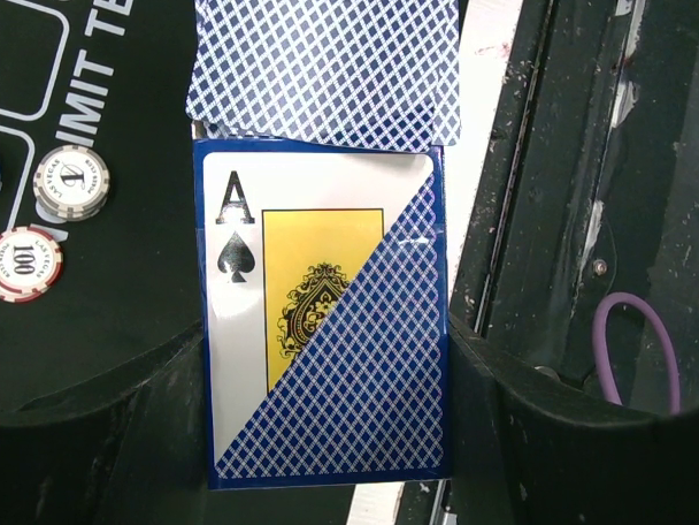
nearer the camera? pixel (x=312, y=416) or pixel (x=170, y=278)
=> Pixel (x=312, y=416)
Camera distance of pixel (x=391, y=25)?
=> 121 mm
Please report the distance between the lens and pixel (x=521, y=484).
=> 71 mm
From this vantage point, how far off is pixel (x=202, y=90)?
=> 115 mm
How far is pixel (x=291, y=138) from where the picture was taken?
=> 116 mm
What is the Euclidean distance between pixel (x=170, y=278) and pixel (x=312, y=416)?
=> 203 mm
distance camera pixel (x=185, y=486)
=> 102 mm
